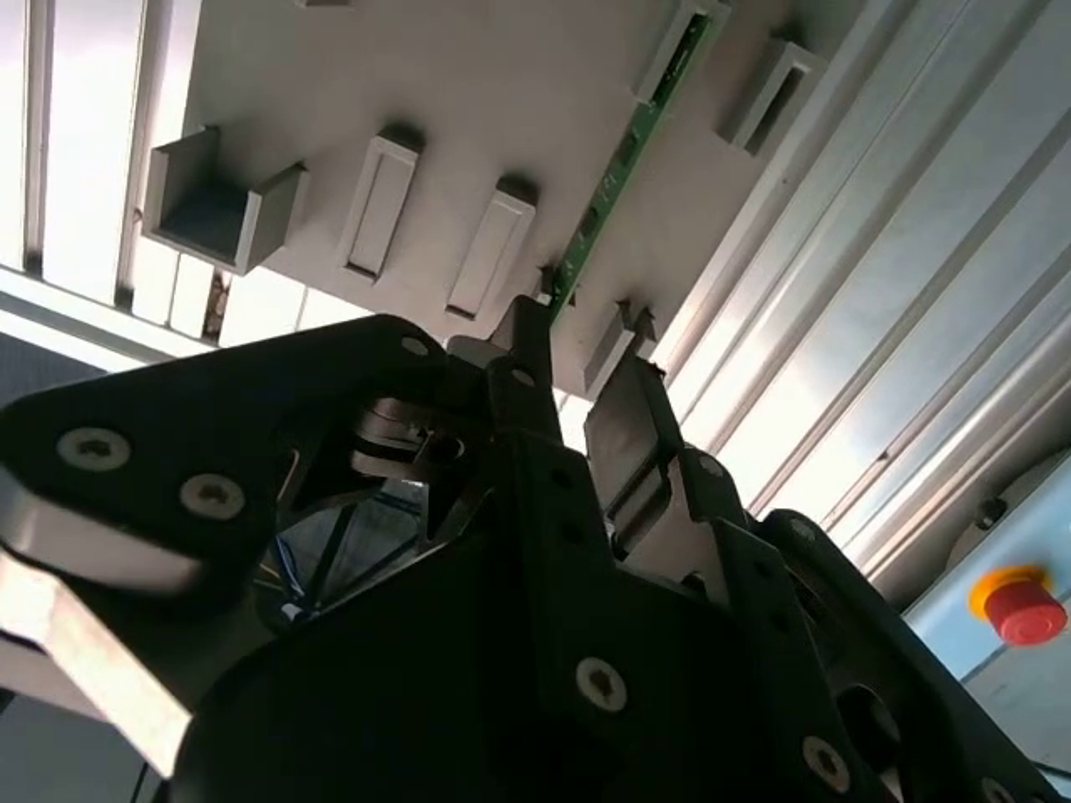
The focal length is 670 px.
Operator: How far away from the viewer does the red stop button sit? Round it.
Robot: Along the camera's viewing axis, the red stop button is 0.29 m out.
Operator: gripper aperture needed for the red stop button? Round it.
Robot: To fit around the red stop button, the fingers should spread 0.03 m.
